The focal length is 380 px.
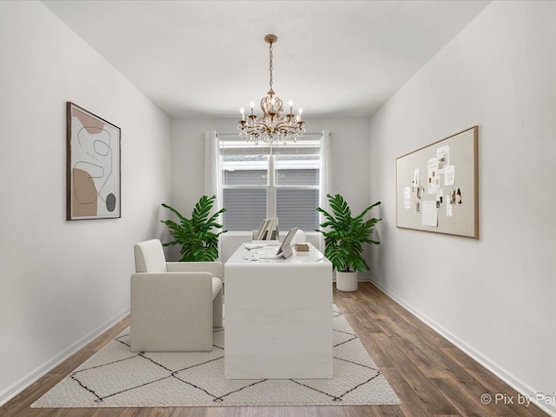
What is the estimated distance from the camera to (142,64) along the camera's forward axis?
382 cm

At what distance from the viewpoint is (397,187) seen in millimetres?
4662

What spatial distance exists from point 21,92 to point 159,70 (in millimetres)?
1708

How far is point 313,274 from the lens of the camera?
242cm

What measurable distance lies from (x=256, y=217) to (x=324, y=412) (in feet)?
13.9

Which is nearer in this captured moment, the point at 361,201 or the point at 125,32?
the point at 125,32

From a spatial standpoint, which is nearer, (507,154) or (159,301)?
(507,154)

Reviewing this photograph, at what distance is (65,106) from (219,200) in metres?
3.17

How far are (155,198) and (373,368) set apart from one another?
374cm

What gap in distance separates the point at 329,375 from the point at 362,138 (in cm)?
433

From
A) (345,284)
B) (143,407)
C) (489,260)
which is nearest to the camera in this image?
(143,407)

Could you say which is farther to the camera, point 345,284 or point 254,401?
point 345,284

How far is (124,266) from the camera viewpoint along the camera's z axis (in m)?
4.08

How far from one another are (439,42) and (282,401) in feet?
10.4

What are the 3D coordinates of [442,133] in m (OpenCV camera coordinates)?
(1.50, -0.69, 3.43)

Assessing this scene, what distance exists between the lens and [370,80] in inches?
170

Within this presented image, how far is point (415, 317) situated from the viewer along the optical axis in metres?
3.94

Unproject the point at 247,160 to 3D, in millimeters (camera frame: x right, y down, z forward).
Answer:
(-495, -784, 6161)

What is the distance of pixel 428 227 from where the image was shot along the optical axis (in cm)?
371

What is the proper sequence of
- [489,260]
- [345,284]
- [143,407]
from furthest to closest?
[345,284]
[489,260]
[143,407]

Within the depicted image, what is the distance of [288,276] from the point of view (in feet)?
7.93

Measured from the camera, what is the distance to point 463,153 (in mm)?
3004

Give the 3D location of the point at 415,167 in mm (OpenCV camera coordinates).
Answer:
(1472, -438, 3998)
